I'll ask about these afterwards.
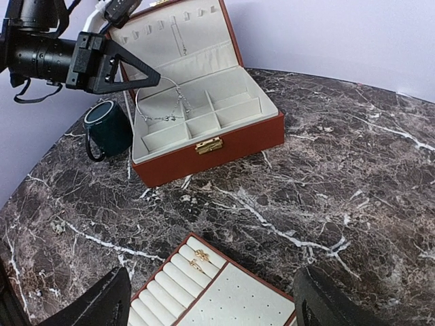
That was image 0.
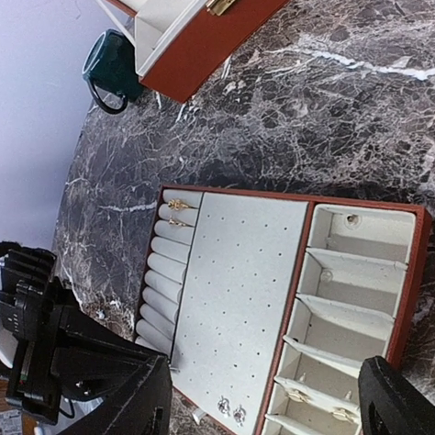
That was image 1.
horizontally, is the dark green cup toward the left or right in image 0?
Left.
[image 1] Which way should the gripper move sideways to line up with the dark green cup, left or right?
Left.
